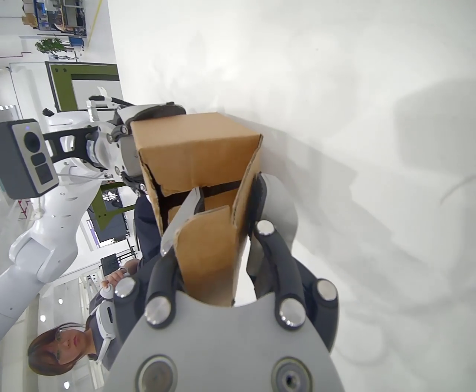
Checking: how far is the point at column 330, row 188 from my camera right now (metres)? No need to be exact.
~0.12 m
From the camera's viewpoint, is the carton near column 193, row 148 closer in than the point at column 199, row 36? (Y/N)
Y
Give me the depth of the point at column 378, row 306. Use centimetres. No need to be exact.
~12 cm
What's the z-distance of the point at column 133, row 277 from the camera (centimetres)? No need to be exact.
~7 cm
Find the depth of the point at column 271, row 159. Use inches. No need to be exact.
~6 in
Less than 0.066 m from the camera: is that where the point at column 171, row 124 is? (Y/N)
N
